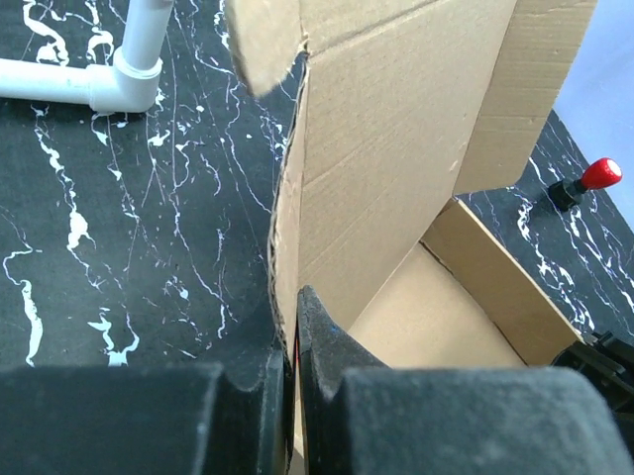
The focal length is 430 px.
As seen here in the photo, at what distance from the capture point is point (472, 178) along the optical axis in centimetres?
34.3

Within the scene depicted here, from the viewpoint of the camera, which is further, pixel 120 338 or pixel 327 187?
pixel 120 338

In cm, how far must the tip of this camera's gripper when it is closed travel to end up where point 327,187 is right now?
3.9

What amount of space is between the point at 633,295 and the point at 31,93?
704 millimetres

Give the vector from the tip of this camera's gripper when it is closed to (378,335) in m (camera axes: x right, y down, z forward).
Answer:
(0.058, 0.061, 0.201)

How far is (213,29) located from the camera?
16.90 inches

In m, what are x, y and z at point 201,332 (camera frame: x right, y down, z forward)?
(-0.080, 0.066, 0.294)

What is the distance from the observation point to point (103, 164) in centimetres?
31.3

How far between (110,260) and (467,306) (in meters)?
0.315

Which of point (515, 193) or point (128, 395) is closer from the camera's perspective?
point (128, 395)

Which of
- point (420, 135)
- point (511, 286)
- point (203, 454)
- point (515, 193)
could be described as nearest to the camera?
point (203, 454)

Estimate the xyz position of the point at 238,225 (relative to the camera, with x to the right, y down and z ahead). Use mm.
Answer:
(-64, -10, 344)

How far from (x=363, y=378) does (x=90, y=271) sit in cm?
28.8

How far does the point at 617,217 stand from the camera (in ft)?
2.130

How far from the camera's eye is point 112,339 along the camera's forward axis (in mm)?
265

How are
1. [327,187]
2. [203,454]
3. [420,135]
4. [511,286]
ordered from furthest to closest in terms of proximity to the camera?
1. [511,286]
2. [420,135]
3. [327,187]
4. [203,454]

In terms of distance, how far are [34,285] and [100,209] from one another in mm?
68

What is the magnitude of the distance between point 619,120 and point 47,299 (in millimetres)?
786

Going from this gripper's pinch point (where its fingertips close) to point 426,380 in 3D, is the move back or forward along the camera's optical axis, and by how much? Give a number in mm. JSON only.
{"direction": "back", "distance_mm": 116}

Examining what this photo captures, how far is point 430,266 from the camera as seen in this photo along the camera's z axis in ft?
1.349

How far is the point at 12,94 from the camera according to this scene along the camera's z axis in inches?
11.39

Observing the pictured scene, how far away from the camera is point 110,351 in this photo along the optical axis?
0.860 feet

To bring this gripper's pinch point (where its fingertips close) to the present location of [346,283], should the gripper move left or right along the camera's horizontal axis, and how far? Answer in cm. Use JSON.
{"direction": "right", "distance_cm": 2.3}

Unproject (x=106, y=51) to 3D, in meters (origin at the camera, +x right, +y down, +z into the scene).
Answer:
(-0.180, -0.159, 0.358)

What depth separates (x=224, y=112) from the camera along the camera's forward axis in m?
0.388

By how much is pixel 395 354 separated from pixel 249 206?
0.171m

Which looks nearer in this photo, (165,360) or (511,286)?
(165,360)
